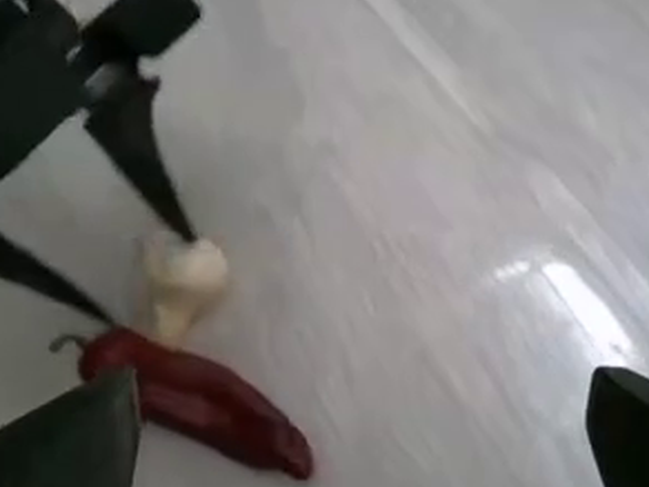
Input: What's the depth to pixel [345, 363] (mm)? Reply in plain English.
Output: The distance from the camera to pixel [345, 363] is 357 millimetres.
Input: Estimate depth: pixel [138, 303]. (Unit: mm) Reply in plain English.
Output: Measured from the camera, pixel [138, 303] is 389 millimetres away.
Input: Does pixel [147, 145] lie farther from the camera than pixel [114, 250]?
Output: No
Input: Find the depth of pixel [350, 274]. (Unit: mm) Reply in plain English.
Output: From where the picture was taken, pixel [350, 274] is about 371 millimetres away.
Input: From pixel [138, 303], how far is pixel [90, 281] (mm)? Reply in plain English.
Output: A string stretched from pixel [138, 303] to pixel [90, 281] would measure 34 millimetres.
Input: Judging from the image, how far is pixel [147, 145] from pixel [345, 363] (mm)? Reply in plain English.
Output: In the real scene, pixel [147, 145] and pixel [345, 363] are separated by 142 millimetres, point to point.
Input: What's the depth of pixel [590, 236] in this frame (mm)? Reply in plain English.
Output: Measured from the camera, pixel [590, 236] is 354 millimetres away.
